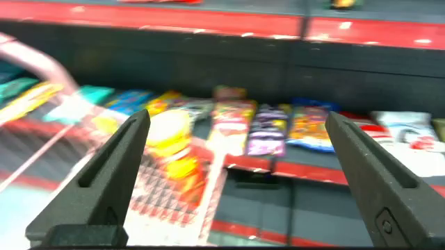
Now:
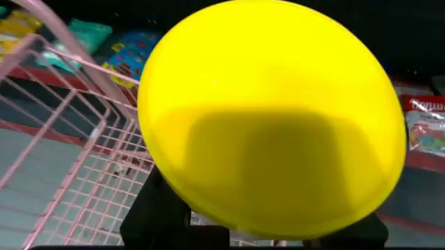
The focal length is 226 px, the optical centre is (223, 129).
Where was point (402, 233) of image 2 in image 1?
out of view
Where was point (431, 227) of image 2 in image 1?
out of view
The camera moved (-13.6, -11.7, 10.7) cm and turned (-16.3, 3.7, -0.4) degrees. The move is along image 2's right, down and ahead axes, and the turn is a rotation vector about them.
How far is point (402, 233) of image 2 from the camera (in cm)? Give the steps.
In image 1: out of view, so can't triangulate
Estimated depth ≈ 95.0 cm
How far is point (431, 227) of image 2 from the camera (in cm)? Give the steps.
In image 1: out of view, so can't triangulate
Estimated depth ≈ 94.7 cm
